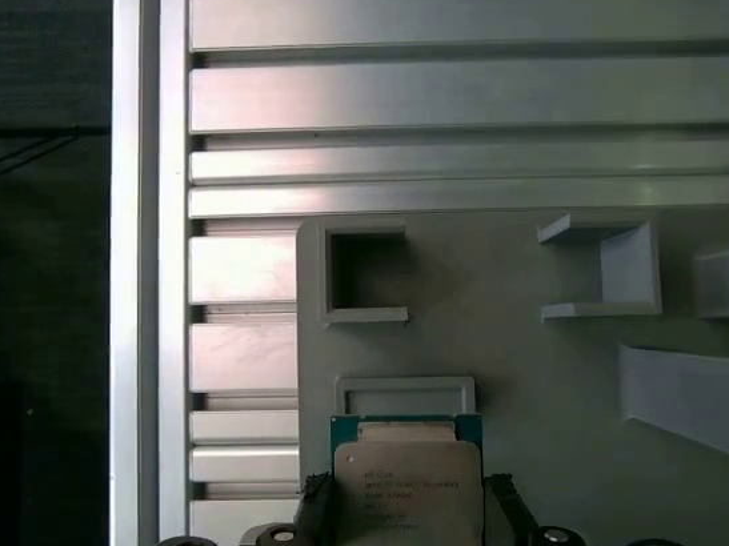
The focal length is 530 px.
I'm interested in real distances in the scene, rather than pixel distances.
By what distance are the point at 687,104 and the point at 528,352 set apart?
0.451 feet

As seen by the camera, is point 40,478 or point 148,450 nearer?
point 148,450

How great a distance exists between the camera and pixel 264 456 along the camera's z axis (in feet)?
0.775

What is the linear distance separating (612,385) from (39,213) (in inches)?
47.76

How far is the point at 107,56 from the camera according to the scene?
3.789ft

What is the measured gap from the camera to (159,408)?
0.240m

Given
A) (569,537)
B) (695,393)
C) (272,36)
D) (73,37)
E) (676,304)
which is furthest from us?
(73,37)

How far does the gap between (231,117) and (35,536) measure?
1.170 metres

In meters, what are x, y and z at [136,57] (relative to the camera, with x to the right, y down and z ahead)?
(-0.108, -0.102, 0.253)

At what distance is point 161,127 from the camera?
0.823 feet

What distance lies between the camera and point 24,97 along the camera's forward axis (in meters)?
1.159

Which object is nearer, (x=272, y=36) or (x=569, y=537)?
(x=569, y=537)

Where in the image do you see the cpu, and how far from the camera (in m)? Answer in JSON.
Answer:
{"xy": [405, 505], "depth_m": 0.148}

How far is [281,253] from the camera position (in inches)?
9.59

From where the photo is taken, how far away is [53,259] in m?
1.113

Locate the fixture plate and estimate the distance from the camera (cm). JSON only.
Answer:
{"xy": [552, 388], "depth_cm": 22.7}

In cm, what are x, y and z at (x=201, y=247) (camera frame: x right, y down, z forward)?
(-7.5, -1.2, 24.5)

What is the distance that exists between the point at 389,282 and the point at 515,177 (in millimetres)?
76

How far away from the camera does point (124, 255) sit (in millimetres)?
246
